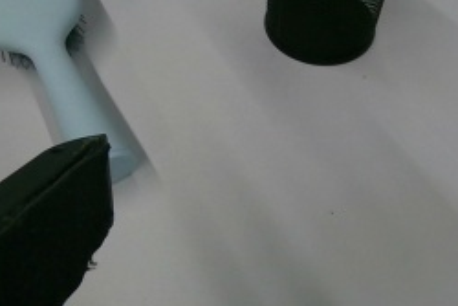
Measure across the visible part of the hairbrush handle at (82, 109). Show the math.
Physical size ≈ 2.5 cm
Edge pixels: (59, 127), (98, 99)
Size in the image = √((98 - 59)² + (127 - 99)²) = 48 px
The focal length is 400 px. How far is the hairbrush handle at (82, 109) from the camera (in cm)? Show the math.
Distance from the camera = focal length × physical size / size in the image = 400 × 2.5 / 48 = 20.8 cm
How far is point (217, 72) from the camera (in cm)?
27.5
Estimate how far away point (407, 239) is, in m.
0.211
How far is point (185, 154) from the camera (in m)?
0.239
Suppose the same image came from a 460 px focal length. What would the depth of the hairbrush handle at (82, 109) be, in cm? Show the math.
Distance from the camera = focal length × physical size / size in the image = 460 × 2.5 / 48 = 24.0 cm
